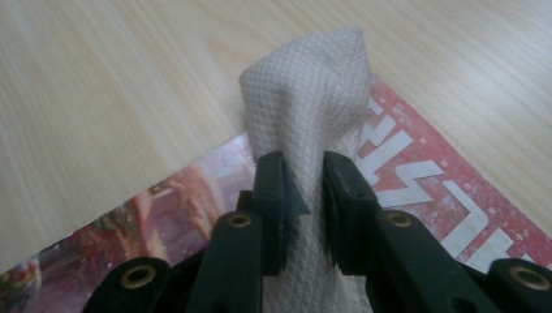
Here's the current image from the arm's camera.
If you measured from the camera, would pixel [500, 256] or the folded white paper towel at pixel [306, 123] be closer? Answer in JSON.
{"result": "folded white paper towel at pixel [306, 123]"}
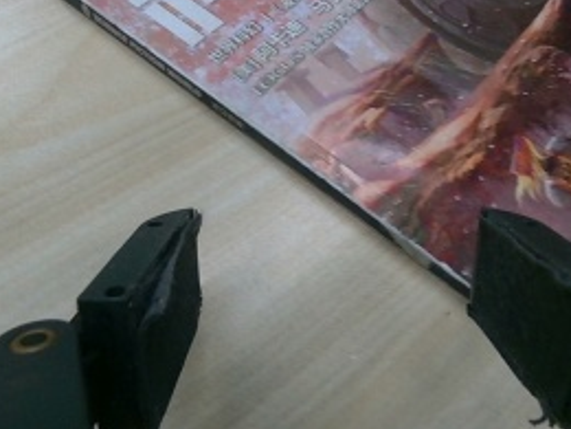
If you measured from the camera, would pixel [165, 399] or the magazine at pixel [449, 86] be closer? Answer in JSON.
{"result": "pixel [165, 399]"}
